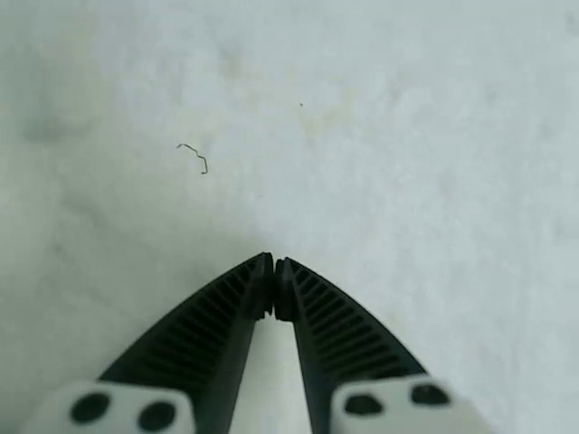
<question>What's the depth to the spot at x=18, y=148?</question>
<answer>137 mm</answer>
<question>Depth check: is the spot at x=443, y=88 in front of the spot at x=321, y=372 from the camera's point of view? Reply YES or NO.</question>
<answer>NO</answer>
<question>distance the spot at x=321, y=372 and the spot at x=101, y=201</question>
<answer>95 mm</answer>
